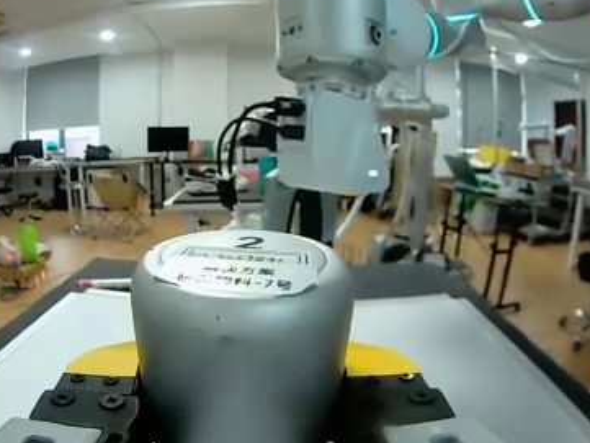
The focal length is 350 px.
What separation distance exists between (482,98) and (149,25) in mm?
4667

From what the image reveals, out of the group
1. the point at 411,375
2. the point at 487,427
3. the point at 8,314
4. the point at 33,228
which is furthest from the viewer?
the point at 33,228

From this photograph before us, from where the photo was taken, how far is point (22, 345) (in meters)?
0.286

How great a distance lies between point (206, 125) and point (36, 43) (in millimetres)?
2831

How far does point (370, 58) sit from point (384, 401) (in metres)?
0.235

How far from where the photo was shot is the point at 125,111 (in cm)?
455.4

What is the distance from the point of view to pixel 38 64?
13.238 feet

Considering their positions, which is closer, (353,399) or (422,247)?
(353,399)

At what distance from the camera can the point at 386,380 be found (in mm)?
82

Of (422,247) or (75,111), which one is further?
(75,111)

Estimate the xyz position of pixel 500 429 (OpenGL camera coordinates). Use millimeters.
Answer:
(184, -181, -221)

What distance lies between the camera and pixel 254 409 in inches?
2.58

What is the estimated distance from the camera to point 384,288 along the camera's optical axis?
525 mm

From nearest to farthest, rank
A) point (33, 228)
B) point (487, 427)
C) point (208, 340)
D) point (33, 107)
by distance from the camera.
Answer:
point (208, 340) → point (487, 427) → point (33, 228) → point (33, 107)

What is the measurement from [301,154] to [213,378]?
0.671 ft

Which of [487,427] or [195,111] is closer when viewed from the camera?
[487,427]

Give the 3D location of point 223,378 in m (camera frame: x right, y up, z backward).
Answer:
(-0.014, -0.032, -0.064)

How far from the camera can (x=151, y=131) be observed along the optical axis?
4.205m

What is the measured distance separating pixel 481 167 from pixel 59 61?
6.475 meters

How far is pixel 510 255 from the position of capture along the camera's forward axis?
1814 mm

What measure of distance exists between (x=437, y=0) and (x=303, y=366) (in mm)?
734

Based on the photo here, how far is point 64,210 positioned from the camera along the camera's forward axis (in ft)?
14.069

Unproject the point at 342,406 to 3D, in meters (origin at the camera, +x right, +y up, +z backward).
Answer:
(0.013, -0.047, -0.079)
